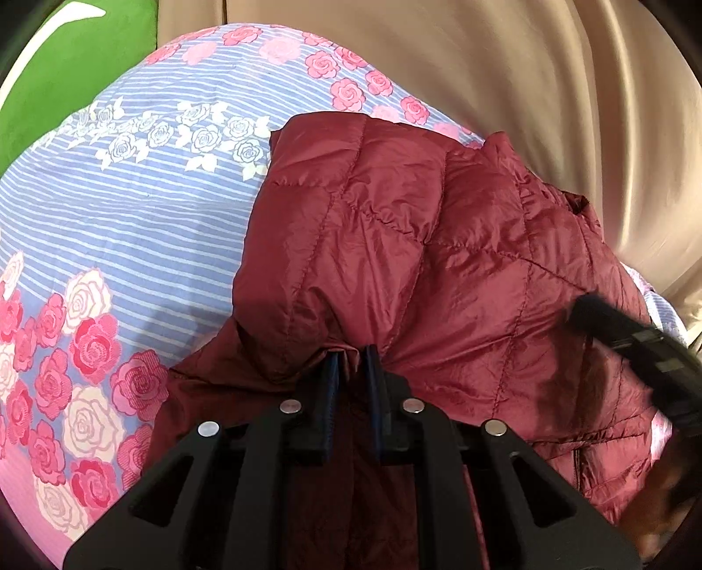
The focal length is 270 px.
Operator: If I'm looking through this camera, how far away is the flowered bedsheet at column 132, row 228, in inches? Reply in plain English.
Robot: Measured from the camera, the flowered bedsheet at column 132, row 228 is 4 inches away.
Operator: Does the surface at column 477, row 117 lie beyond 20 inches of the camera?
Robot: no
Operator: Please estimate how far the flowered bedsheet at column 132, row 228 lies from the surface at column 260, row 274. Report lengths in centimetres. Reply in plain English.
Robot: distance from the flowered bedsheet at column 132, row 228 to the surface at column 260, row 274 is roughly 9 centimetres
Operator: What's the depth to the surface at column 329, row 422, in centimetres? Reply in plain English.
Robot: Seen from the camera, the surface at column 329, row 422 lies at a depth of 8 centimetres.
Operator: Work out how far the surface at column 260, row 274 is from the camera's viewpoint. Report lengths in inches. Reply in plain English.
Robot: The surface at column 260, row 274 has a depth from the camera of 4 inches.
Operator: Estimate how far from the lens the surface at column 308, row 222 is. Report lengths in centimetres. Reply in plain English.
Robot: Looking through the camera, the surface at column 308, row 222 is about 12 centimetres away.
